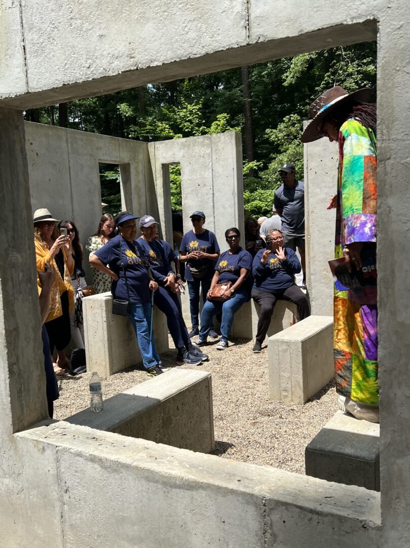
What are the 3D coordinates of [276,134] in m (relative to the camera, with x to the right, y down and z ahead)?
(2.31, -4.49, 17.23)

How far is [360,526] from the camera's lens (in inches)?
72.9

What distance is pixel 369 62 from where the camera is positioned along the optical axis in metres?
16.6

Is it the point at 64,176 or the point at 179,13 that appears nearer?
the point at 179,13

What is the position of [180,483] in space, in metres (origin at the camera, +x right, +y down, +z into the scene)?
(-0.10, 0.88, 2.24)

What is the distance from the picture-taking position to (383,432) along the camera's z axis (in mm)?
1798

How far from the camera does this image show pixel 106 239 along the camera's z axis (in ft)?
28.5

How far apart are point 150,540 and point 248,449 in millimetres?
2230

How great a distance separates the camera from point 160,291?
284 inches

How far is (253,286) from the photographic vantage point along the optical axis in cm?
775

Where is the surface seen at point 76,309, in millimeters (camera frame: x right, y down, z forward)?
(-1808, 500, 7520)

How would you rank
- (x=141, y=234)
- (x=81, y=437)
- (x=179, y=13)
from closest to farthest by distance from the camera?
(x=179, y=13)
(x=81, y=437)
(x=141, y=234)

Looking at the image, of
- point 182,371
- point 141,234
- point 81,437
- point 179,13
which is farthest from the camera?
point 141,234

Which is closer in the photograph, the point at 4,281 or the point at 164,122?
the point at 4,281

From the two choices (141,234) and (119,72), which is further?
(141,234)

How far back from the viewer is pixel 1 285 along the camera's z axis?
2727 millimetres

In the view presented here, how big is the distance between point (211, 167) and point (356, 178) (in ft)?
24.5

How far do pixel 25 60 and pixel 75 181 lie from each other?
6.62 m

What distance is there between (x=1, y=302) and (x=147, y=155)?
8.52 metres

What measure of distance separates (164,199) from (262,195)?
728 cm

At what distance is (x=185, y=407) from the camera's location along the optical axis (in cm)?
406

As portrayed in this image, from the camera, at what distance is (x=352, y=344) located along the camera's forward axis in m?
2.88

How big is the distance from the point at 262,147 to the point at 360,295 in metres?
19.1
